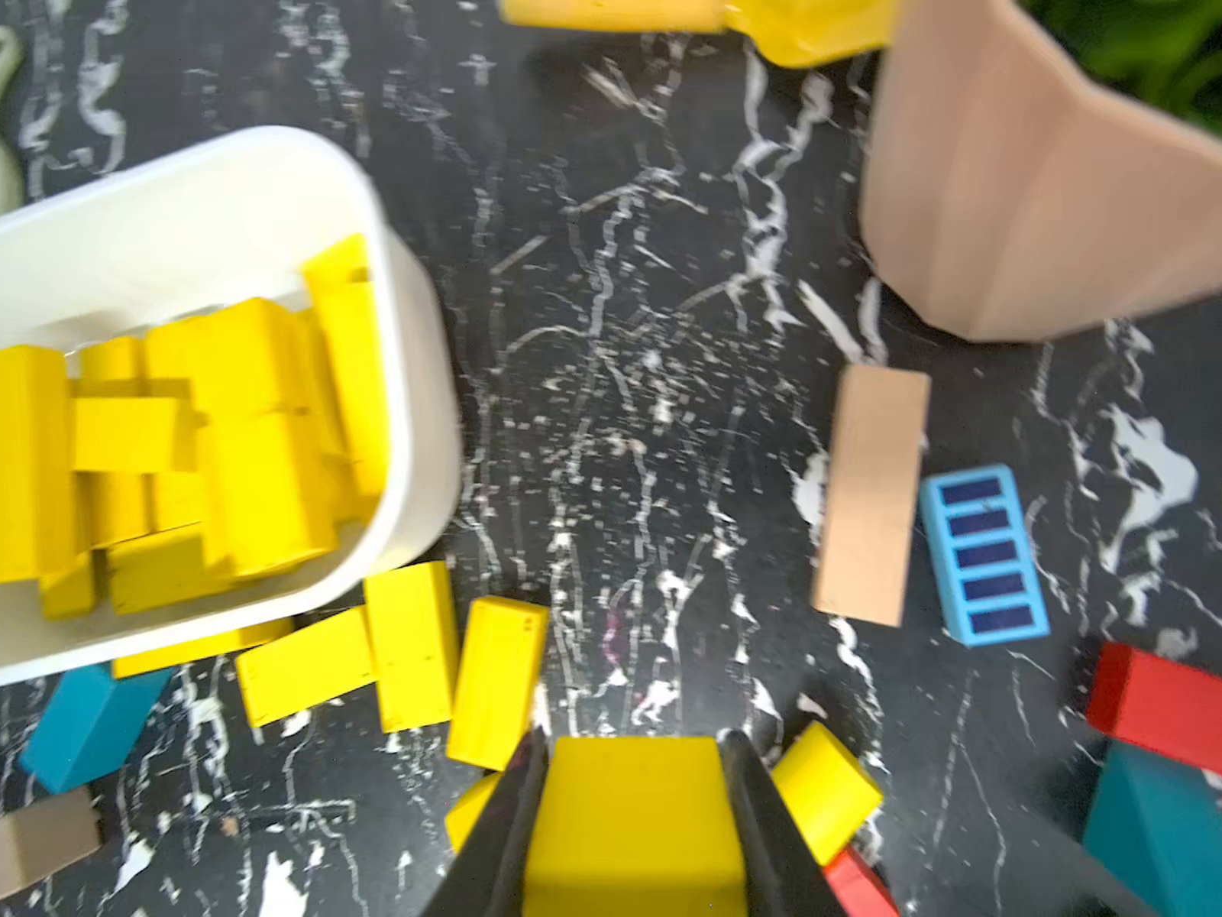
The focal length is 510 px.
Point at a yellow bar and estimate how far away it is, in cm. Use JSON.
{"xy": [309, 666], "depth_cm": 21.7}
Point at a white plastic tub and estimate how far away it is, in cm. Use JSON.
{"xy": [198, 231], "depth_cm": 21.6}
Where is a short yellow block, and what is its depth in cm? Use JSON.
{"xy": [508, 625], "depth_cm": 20.8}
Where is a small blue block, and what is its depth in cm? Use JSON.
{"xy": [971, 513], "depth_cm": 18.9}
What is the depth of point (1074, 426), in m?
0.200
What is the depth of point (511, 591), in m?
0.224
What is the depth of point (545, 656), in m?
0.219
